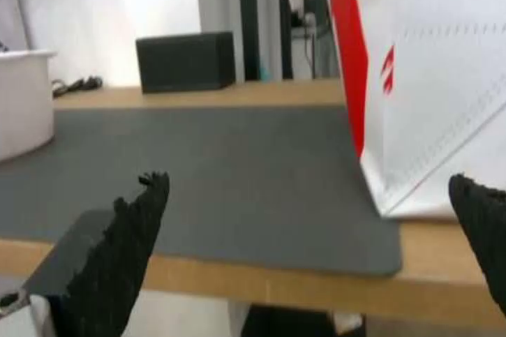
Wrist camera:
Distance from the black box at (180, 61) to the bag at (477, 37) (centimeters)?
68.8 cm
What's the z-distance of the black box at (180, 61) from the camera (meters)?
0.777 m
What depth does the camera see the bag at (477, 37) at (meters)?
0.207 m
